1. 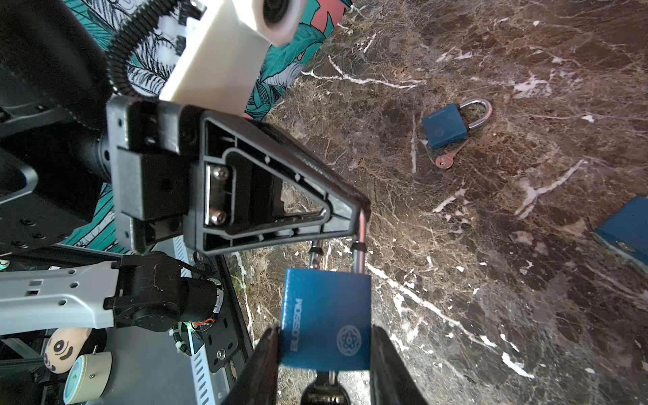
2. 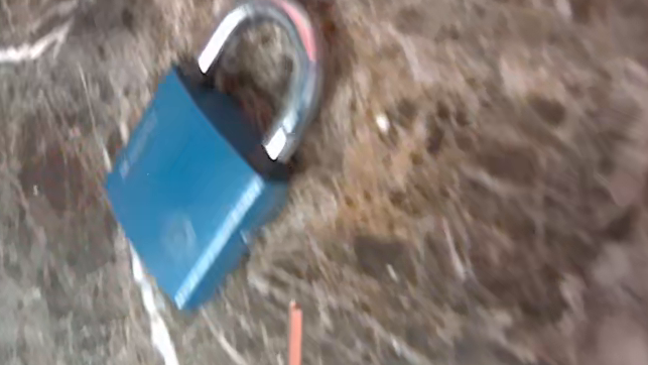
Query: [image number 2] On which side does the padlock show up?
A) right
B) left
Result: B
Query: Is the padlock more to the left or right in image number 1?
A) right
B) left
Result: A
